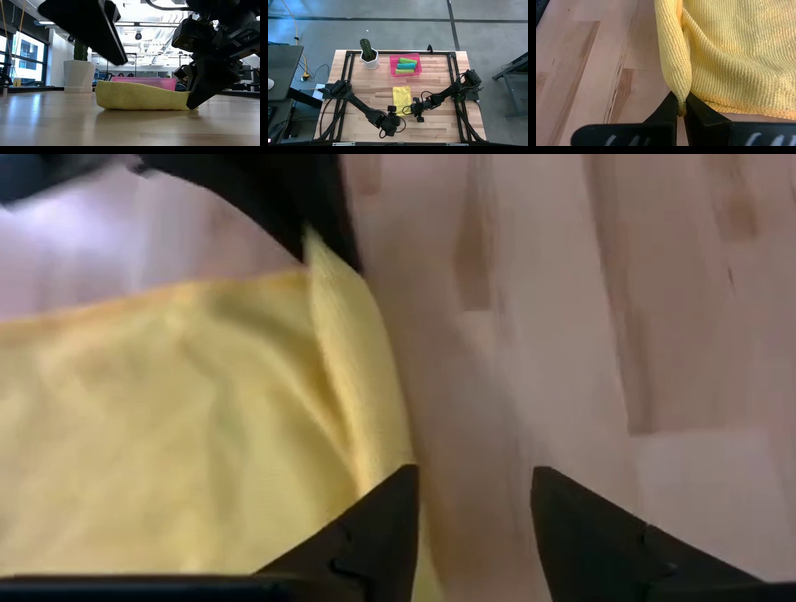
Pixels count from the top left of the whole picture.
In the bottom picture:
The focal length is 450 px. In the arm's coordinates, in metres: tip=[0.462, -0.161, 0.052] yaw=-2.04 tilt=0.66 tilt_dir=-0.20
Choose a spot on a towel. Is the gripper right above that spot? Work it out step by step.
Towel: at (162, 420)
Spot straight below the gripper: (505, 506)
Error right in the image ≈ -0.153 m
Error up in the image ≈ 0.040 m
Image right, in the arm's axes = (cos(yaw), sin(yaw)) = (cos(-2.04), sin(-2.04)) = (-0.452, -0.892)
Image up, in the arm's axes = (-sin(yaw), cos(yaw)) = (0.892, -0.452)
Move = error right · image right + error up · image up = -0.153 · (-0.452, -0.892) + 0.040 · (0.892, -0.452) = (0.105, 0.118) m
Target = tip + move = (0.462, -0.161) + (0.105, 0.118) = (0.567, -0.043) m
Length of the move = √(0.105² + 0.118²) = 0.158 m
Lined up (within 0.02 m)? 0.158 ≥ 0.02, so no
